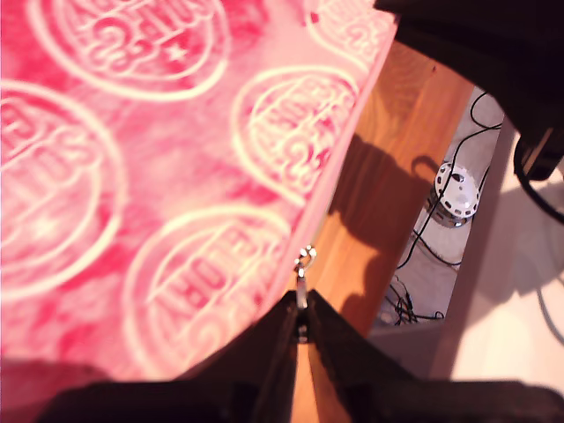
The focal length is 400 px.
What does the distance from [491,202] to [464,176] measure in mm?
1251

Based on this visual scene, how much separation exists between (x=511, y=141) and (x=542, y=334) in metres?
0.154

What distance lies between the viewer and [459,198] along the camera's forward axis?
1.429 meters

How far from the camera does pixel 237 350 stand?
9.2 centimetres

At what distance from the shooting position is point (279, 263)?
0.123 metres

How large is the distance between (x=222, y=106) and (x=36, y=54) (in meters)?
0.056

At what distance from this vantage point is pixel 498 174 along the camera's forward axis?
32.5cm

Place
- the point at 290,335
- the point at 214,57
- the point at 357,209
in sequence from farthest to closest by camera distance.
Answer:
the point at 357,209 > the point at 214,57 > the point at 290,335

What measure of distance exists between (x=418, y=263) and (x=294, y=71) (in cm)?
122.3

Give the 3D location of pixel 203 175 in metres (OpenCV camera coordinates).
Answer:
(-0.026, -0.013, 0.123)

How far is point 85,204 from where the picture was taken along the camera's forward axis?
110 millimetres

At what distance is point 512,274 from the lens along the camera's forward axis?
29.8 cm

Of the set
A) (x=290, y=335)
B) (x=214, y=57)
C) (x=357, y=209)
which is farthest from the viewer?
(x=357, y=209)

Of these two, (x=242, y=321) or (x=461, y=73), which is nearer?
(x=242, y=321)

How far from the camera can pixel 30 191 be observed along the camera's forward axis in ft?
0.346

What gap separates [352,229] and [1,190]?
194mm

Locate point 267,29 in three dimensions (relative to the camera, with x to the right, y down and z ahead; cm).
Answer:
(-0.8, -7.0, 15.0)

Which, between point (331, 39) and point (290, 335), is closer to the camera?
point (290, 335)

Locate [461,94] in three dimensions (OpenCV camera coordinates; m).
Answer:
(0.148, -0.104, 0.342)

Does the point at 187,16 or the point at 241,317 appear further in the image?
the point at 187,16

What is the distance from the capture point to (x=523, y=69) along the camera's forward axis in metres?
0.155

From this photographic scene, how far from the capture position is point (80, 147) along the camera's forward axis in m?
0.113

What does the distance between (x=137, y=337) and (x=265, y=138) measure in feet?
0.234
